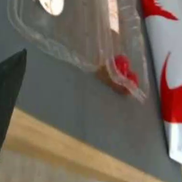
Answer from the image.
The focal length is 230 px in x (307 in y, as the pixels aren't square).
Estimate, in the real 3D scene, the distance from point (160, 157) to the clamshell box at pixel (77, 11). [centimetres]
They're about 23.1 centimetres apart.

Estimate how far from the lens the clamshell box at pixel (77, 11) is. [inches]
It's about 10.5 inches away.

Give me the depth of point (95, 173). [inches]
Estimated at 9.8 inches.

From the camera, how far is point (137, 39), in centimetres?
It's roughly 33.0 centimetres from the lens.

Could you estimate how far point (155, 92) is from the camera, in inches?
Looks like 17.1 inches.

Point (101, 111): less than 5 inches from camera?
Nope

